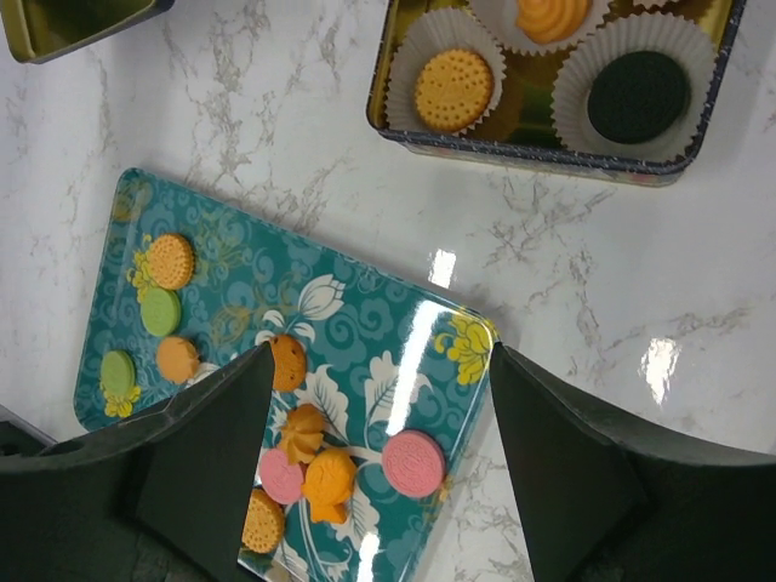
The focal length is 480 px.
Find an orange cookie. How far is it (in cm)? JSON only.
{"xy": [176, 354], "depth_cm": 39.8}
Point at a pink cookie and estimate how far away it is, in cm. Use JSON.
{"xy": [414, 457], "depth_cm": 31.6}
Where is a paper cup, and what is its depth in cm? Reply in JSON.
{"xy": [674, 36], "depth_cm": 23.1}
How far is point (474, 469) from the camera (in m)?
0.309
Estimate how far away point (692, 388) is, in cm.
25.3
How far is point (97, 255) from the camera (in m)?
0.473
